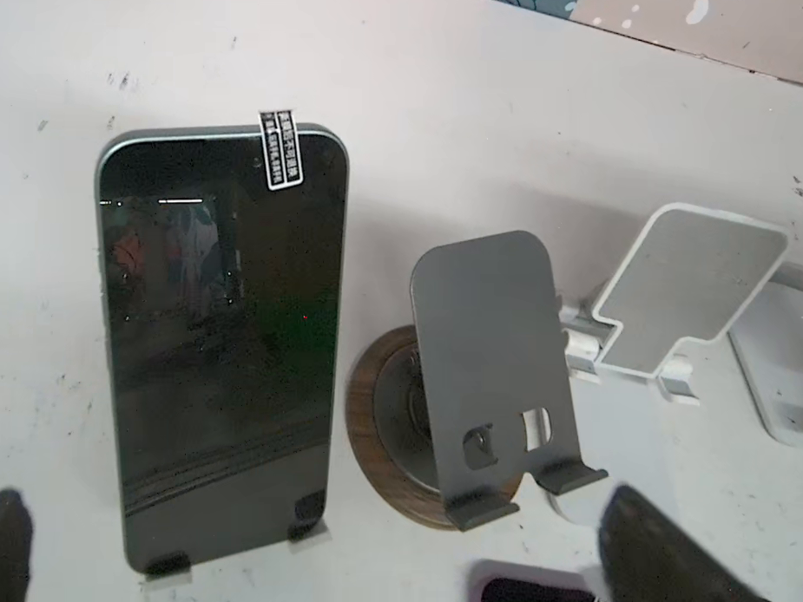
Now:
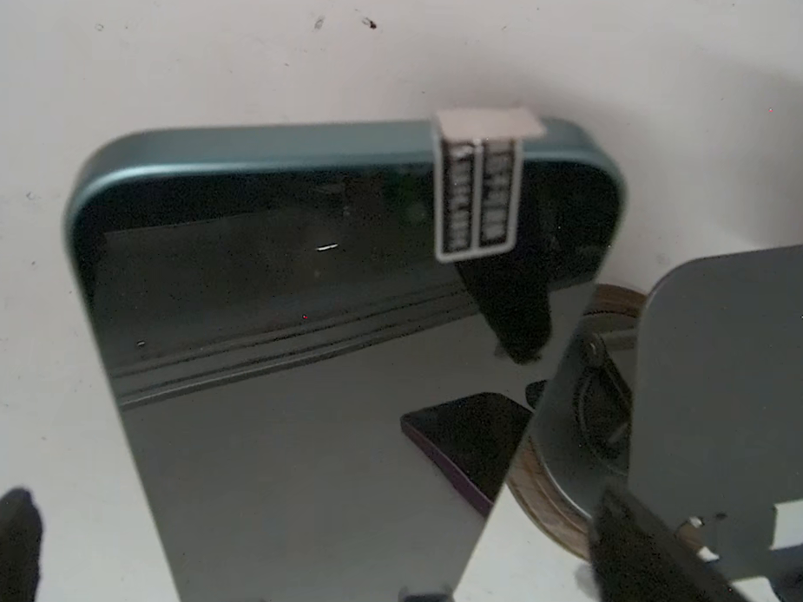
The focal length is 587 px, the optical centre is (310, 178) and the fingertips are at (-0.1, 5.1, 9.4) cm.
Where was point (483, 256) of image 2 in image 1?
[291, 186]
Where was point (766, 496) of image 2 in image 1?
[514, 410]
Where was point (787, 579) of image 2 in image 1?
[542, 471]
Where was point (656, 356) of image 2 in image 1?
[426, 317]
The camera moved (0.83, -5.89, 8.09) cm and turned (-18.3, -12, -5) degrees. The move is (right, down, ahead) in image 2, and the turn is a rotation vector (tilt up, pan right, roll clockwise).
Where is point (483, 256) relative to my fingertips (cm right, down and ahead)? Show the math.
Same point in image 1: (291, 186)
Lens distortion: small
Without the rotation = (291, 186) rotated by (18.3, 12, 5) degrees = (426, -5)
Parallax in y = -5 - 256 = -261 px
Pixels from centre = -5 - 178 = -183 px
Depth = (focal length * move down - pixels from centre * move ahead) / parallax = (587 * (-5.89) - (-183) * 8.09) / (-261) = (-3457.43 - (-1480.47)) / (-261) = -1976.96 / (-261) = 7.6 cm
Right of the camera = (x - centre x) * depth / focal length = (483 - 310) * 7.6 / 587 = 2.2 cm
Down from the camera = (y - centre y) * depth / focal length = (256 - 178) * 7.6 / 587 = 1.0 cm
From the fingertips = (right, down, depth) - fingertips = (2.2, 1.0, 7.6) - (-0.1, 5.1, 9.4) = (2.3, -4.1, -1.8) cm
Between the fingers? no
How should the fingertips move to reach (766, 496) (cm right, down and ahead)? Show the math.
Same point in image 1: (514, 410)
Lens distortion: small
Without the rotation = (514, 410) rotated by (18.3, 12, 5) degrees = (628, 245)
Parallax in y = 245 - 496 = -251 px
Pixels from centre = 245 - 178 = 67 px
Depth = (focal length * move down - pixels from centre * move ahead) / parallax = (587 * (-5.89) - 67 * 8.09) / (-251) = (-3457.43 - 542.03) / (-251) = -3999.46 / (-251) = 15.9 cm
Right of the camera ~ 12.4 cm
Down from the camera ~ 8.1 cm
From the fingertips = (right, down, depth) - fingertips = (12.4, 8.1, 15.9) - (-0.1, 5.1, 9.4) = (12.5, 3.0, 6.5) cm
Between the fingers? no
